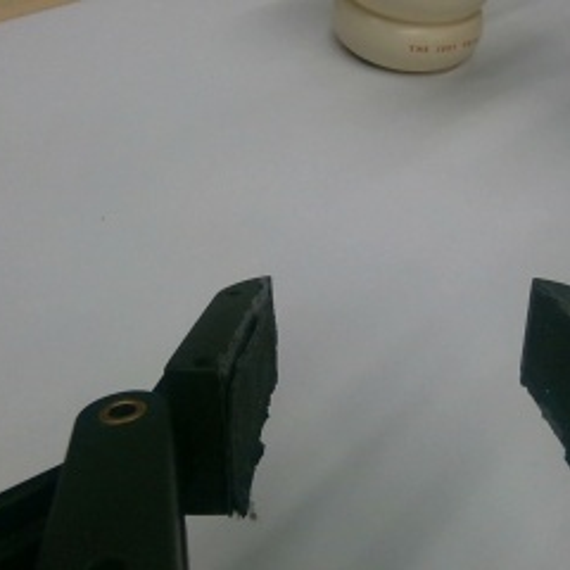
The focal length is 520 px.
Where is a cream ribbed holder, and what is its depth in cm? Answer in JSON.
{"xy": [414, 36], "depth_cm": 31.3}
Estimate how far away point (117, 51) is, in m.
0.322
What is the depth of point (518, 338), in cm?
22.0
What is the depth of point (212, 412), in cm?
7.3
